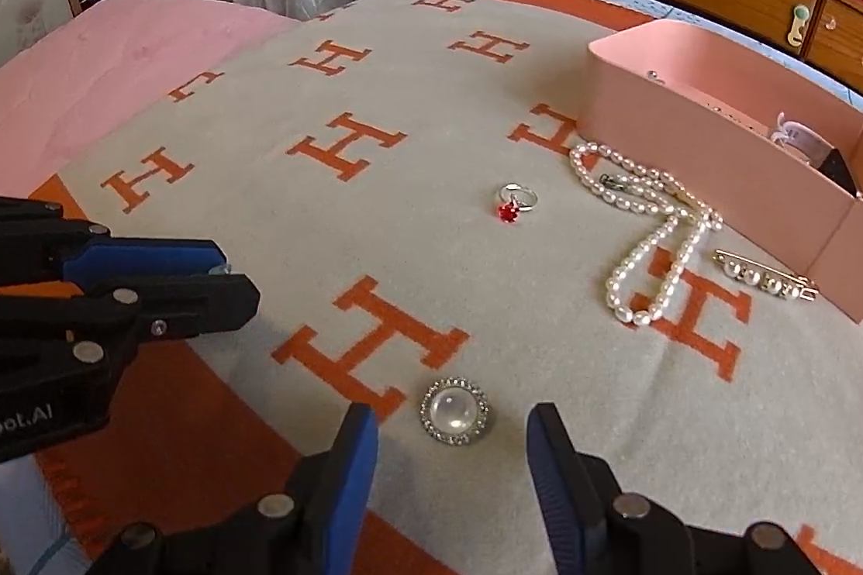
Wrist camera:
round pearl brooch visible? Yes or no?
yes

